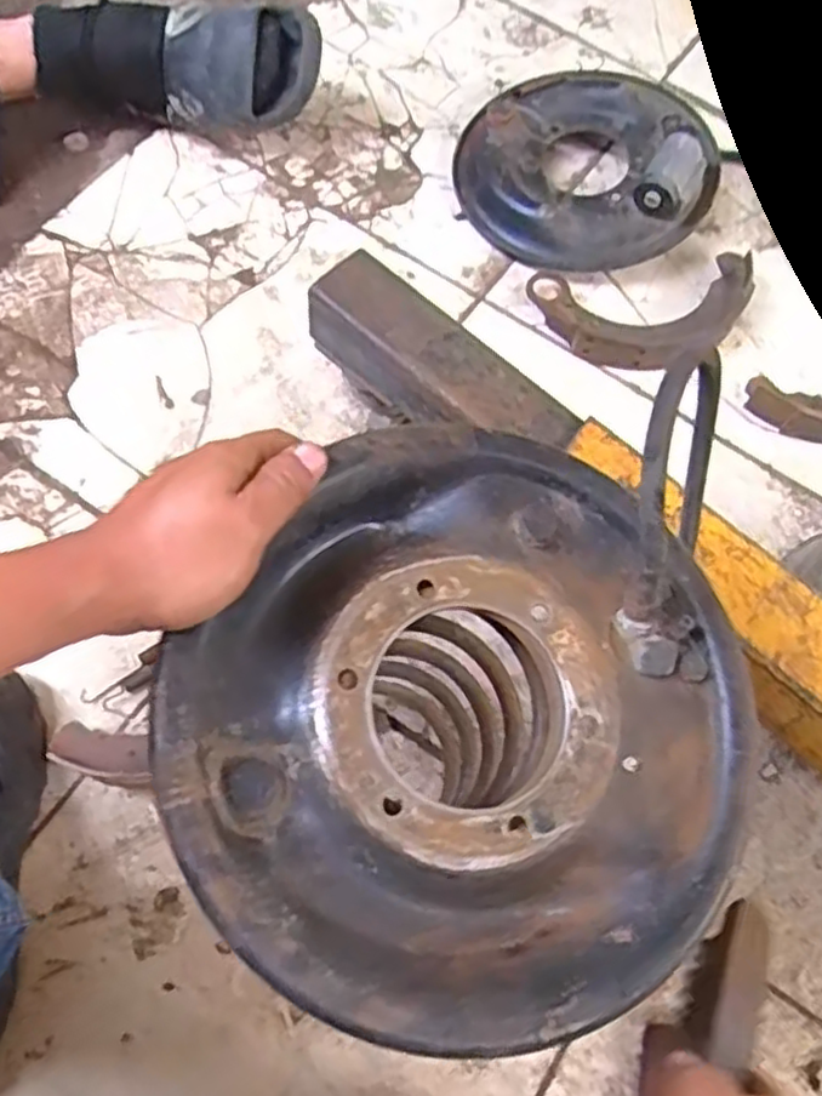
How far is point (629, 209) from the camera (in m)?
0.839
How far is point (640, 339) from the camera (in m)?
0.815
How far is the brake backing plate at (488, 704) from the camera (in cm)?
37.3
